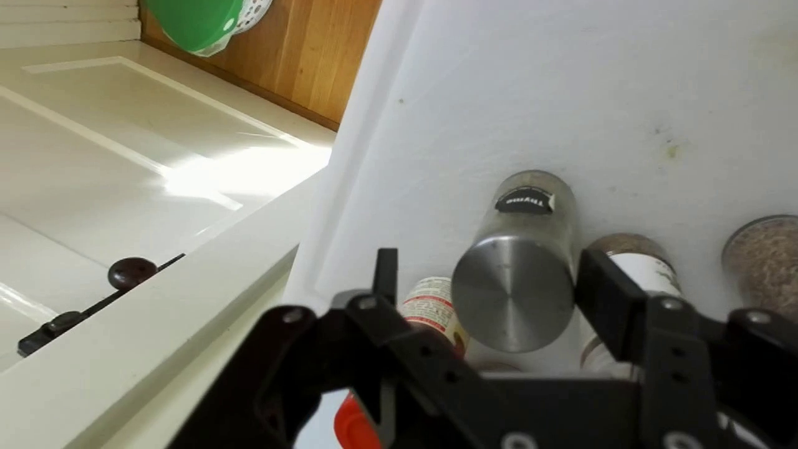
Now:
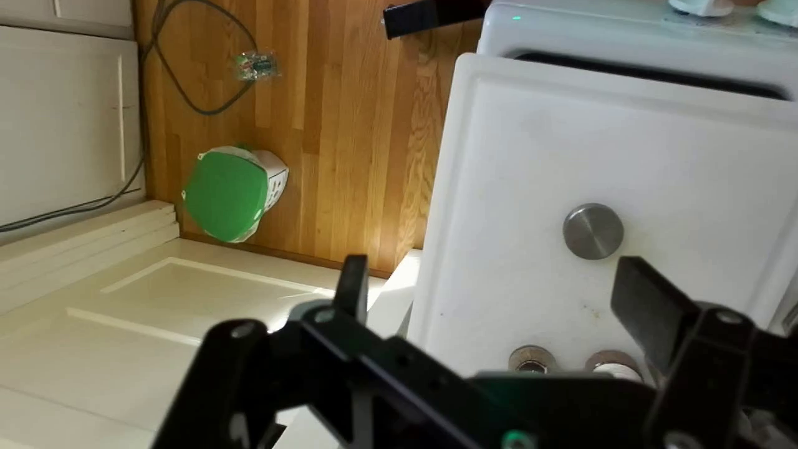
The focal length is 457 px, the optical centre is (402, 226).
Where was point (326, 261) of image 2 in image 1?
[303, 109]
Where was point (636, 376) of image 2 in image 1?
[692, 272]
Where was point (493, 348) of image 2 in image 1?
[473, 178]
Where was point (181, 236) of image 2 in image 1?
[141, 39]
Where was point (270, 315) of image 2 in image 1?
[222, 147]
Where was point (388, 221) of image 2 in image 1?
hidden
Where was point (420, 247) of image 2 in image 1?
hidden
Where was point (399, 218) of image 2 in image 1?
hidden
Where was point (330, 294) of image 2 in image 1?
[298, 144]
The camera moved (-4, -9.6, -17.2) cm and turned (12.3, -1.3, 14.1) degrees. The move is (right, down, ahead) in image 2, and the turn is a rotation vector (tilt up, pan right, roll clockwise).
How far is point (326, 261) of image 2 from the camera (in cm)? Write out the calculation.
Match in image 1: (303, 109)
Lens distortion: small
Without the rotation = (303, 109) rotated by (-12.3, 1.3, -14.1) degrees = (303, 234)
Parallax in y = 234 - 261 = -27 px
Pixels from centre = 234 - 226 = 8 px
Depth = (focal length · move down - pixels from centre · move ahead) / parallax = (457 · (-9.6) - 8 · (-17.2)) / (-27) = (-4387.2 - (-137.6)) / (-27) = -4249.6 / (-27) = 157.4 cm
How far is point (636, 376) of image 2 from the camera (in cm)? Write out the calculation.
Match in image 1: (692, 272)
Lens distortion: small
Without the rotation = (692, 272) rotated by (-12.3, 1.3, -14.1) degrees = (730, 297)
Parallax in x = 730 - 636 = 94 px
Pixels from centre = 730 - 402 = 328 px
Depth = (focal length · move right - pixels from centre · move ahead) / parallax = (457 · (-4) - 328 · (-17.2)) / 94 = (-1828 - (-5641.6)) / 94 = 3813.6 / 94 = 40.6 cm
